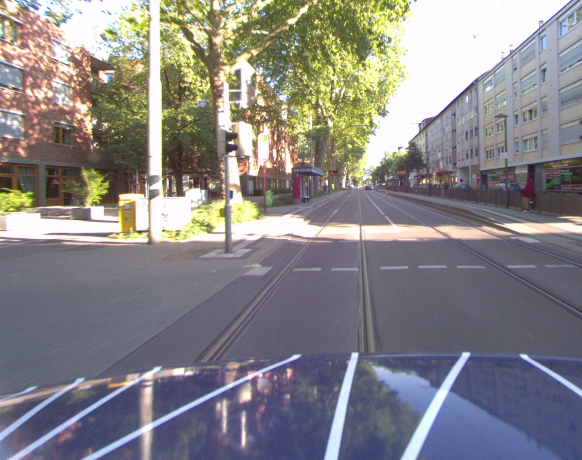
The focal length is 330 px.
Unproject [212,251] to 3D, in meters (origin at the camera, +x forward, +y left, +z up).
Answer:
(9.10, 1.85, -0.50)

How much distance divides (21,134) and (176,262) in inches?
914

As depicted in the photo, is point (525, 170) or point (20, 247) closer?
point (20, 247)

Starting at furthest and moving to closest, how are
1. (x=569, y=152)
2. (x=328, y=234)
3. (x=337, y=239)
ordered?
(x=569, y=152), (x=328, y=234), (x=337, y=239)

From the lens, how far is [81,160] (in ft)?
95.7

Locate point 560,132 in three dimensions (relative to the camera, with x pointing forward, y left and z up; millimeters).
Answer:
(21580, -21287, 7490)

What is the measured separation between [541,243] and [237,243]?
8.27 metres

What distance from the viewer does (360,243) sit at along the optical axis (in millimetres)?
9430

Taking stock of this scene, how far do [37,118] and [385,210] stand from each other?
24.4m

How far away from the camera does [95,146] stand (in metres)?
33.3

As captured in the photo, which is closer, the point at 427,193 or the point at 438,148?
the point at 427,193

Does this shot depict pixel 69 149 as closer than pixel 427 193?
Yes

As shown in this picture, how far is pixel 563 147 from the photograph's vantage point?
21512mm

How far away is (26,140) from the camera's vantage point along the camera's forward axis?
2503 centimetres

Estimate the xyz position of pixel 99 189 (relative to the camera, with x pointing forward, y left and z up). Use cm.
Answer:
(1843, 911, 218)

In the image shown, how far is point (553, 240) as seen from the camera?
7.80 meters

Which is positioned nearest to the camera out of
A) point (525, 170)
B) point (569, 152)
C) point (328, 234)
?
point (328, 234)

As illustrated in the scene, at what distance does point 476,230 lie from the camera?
1035 centimetres

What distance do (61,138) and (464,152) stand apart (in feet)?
154

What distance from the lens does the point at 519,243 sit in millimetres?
7807

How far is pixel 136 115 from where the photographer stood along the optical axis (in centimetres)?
2980

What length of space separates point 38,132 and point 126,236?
64.4 feet

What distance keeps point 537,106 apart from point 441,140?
118 feet
